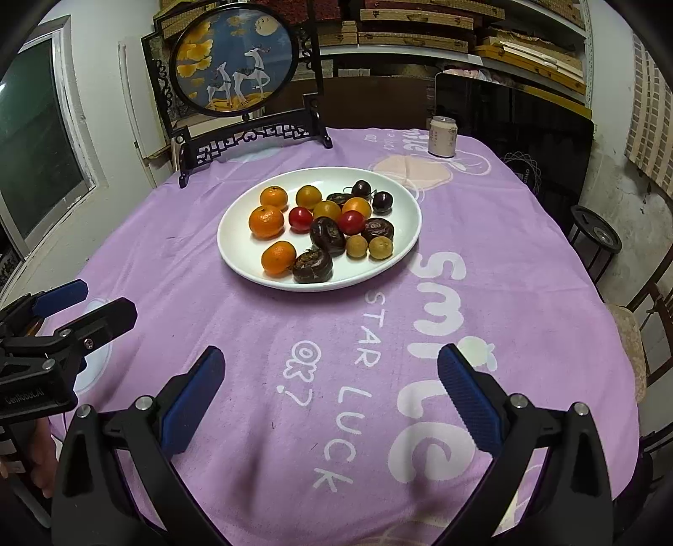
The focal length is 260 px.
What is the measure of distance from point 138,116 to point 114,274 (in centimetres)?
133.9

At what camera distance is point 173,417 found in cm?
6.0

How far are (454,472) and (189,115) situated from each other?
1.835 meters

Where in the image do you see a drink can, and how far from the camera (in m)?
[442, 137], 0.475 m

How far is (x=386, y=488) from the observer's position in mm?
132

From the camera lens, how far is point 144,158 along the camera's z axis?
3.650ft

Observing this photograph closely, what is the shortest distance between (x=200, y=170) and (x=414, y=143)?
0.564m

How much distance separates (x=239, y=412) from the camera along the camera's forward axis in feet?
0.594

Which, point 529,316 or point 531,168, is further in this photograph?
point 531,168

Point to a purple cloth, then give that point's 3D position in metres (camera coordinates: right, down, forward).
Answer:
[462, 234], at (0.171, -0.052, 0.309)

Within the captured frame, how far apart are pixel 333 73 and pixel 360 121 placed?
0.303 metres

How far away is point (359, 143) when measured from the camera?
584 mm

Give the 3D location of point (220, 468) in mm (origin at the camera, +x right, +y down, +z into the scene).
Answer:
(-87, 150, 143)

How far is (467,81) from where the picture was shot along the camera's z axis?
0.796 metres

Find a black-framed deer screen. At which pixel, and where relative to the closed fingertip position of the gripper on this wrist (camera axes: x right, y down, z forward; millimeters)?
(234, 63), offset (-231, -525, 285)

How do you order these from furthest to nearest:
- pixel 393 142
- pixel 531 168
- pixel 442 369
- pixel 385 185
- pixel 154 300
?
pixel 531 168 > pixel 393 142 > pixel 385 185 > pixel 154 300 > pixel 442 369

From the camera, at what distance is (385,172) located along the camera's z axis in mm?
451

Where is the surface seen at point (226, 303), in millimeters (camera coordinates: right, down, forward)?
(-117, 32, 266)

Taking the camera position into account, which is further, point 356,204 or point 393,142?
point 393,142

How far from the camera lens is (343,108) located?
1.083 m

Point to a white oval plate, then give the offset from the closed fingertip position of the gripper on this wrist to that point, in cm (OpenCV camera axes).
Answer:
(236, 251), offset (-11.8, -6.4, 16.6)
